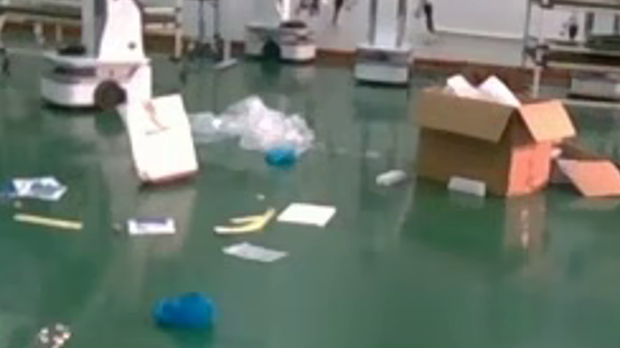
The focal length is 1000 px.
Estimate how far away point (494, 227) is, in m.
3.996
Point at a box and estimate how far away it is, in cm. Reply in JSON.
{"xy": [494, 146], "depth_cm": 428.2}
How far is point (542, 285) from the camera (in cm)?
339.6
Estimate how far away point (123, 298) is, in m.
2.943
